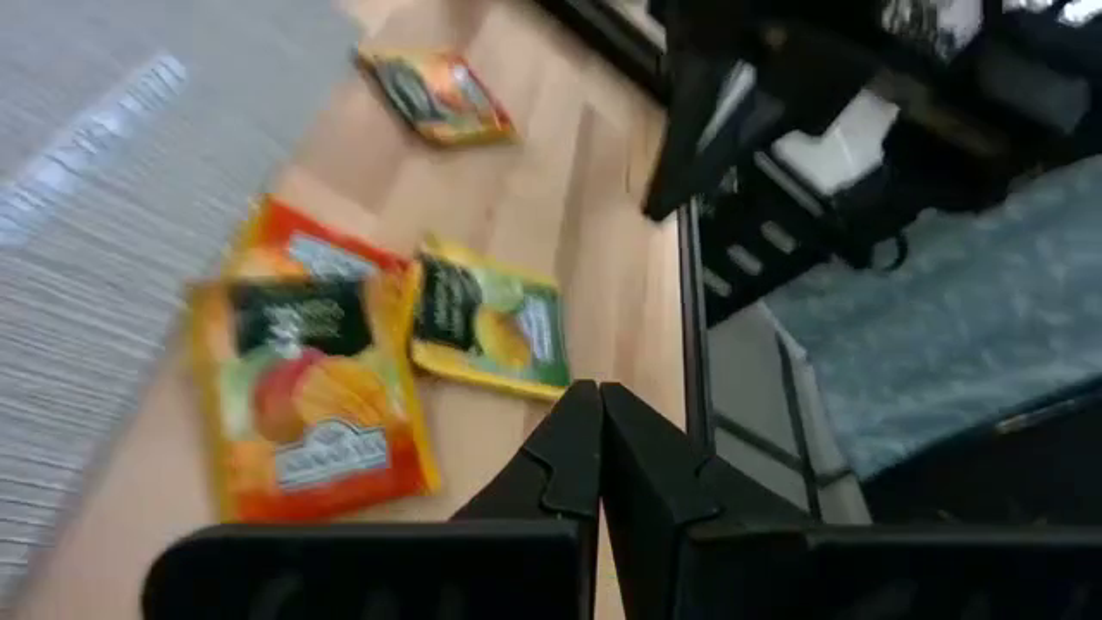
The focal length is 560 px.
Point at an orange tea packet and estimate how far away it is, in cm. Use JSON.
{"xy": [312, 407], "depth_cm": 16.8}
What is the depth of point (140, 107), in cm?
19.2
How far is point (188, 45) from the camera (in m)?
0.218
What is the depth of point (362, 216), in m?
0.229
